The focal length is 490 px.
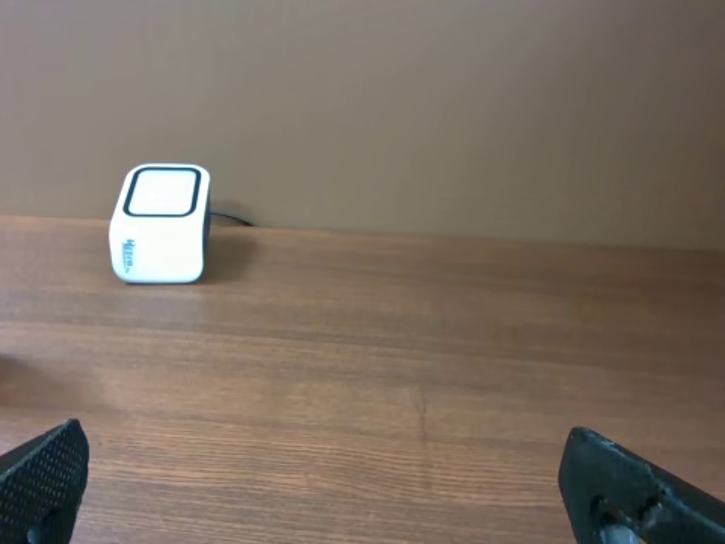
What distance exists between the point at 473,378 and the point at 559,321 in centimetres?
13.7

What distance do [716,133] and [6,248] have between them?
0.826m

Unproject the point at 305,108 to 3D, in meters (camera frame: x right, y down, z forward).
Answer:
(-0.066, -0.189, 0.561)

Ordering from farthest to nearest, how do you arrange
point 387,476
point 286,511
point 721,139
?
1. point 721,139
2. point 387,476
3. point 286,511

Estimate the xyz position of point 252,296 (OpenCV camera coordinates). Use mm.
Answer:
(-108, 24, 473)

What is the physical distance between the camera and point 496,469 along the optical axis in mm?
316

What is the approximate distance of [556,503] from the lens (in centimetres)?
29.9

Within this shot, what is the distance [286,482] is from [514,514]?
13.4 centimetres

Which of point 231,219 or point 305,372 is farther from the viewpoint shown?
point 231,219

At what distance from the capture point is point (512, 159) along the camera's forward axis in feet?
1.973

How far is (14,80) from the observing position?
529 mm

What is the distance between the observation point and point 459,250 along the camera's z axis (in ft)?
1.997

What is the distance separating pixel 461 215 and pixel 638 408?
31.7 cm

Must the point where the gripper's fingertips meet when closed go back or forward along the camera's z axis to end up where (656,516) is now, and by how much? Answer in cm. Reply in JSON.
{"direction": "back", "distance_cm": 2.3}

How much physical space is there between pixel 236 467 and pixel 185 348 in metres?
0.133

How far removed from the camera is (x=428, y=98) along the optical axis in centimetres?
56.3

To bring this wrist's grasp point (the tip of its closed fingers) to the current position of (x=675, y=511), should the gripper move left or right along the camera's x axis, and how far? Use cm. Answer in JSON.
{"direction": "right", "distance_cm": 4.9}

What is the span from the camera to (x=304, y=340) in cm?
41.7

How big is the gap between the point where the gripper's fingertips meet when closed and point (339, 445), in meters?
0.240

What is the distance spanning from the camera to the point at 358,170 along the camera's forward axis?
0.599m

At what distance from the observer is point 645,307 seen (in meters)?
0.522

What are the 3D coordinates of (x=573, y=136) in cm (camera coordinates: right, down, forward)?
(24.5, -15.9, 59.2)

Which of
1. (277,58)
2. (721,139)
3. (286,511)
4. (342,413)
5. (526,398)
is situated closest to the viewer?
(286,511)

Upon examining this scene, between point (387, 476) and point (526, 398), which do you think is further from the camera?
point (526, 398)

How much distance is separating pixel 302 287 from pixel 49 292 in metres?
0.247

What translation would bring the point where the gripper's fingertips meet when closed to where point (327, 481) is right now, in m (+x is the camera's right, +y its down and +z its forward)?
(-0.014, 0.092, 0.200)

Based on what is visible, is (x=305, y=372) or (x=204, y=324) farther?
(x=204, y=324)
